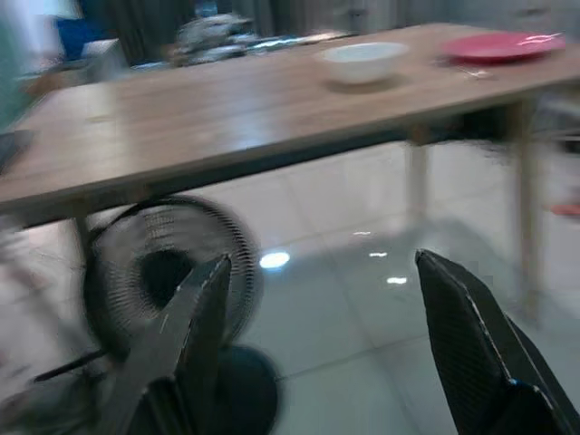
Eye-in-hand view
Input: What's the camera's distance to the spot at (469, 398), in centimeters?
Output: 7.5 cm
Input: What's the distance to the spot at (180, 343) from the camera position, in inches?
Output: 2.8 in
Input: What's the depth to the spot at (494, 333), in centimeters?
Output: 7.2 cm
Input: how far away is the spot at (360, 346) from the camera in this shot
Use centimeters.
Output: 99.9 cm
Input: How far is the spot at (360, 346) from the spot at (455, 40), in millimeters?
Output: 806 mm
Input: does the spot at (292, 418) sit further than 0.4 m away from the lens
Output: yes
